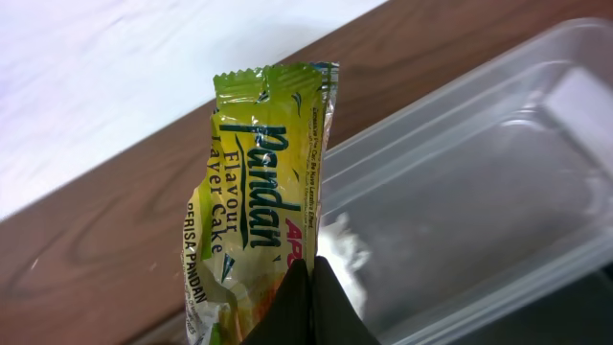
Depth to point [212, 96], please. Give it in millimeters. -> Roughly 406 millimetres from the viewpoint.
In three-dimensional space, how far apart are point [94, 326] and point [302, 321]? Give it in millimeters. -> Somewhere around 380 millimetres.
Where along the depth axis is point [331, 235], counting from the camera? Give it in millimeters. -> The camera is 262 millimetres from point [331, 235].
